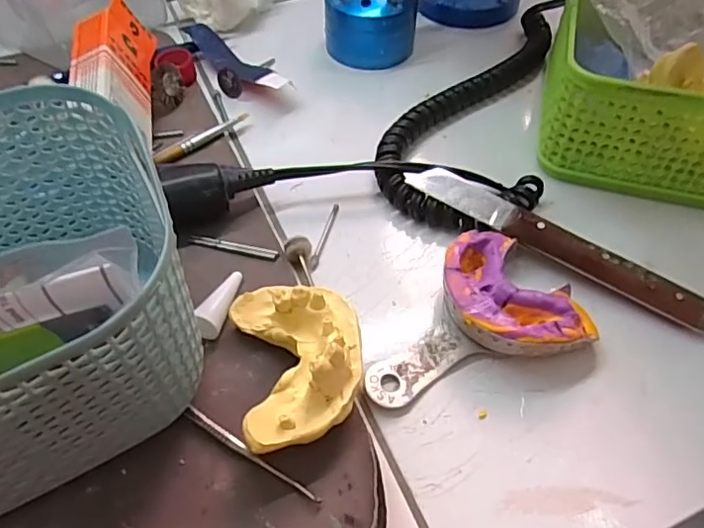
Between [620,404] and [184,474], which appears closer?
[184,474]

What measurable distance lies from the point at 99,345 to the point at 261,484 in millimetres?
90

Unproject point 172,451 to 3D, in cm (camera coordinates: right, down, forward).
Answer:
(-6.7, 7.0, 21.4)

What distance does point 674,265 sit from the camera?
10.82 inches

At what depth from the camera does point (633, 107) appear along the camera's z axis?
26.5 cm

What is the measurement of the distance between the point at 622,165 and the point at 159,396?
9.56 inches

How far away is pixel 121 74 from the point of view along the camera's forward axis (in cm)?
30.1

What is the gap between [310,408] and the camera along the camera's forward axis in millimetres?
208

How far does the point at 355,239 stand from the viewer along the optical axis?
28.2 centimetres

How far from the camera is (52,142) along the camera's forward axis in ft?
0.725

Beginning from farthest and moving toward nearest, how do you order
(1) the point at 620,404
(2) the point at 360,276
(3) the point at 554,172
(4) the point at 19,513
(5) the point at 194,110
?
(5) the point at 194,110 > (3) the point at 554,172 > (2) the point at 360,276 > (1) the point at 620,404 > (4) the point at 19,513

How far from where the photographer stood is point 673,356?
0.244 m

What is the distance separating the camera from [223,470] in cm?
21.1

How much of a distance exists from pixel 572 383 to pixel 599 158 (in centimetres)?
12.1

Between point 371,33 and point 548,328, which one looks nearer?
point 548,328

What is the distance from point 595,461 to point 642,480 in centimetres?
1.7

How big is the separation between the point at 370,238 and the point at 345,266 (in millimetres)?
20

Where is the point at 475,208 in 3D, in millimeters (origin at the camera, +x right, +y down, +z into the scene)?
(59, -27, 274)

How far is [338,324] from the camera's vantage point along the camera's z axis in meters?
0.226

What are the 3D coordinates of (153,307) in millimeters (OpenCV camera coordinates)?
(-55, 12, 158)

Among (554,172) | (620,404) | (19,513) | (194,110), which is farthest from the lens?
(194,110)

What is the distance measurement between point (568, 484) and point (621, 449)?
0.027m

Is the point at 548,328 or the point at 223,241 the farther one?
the point at 223,241
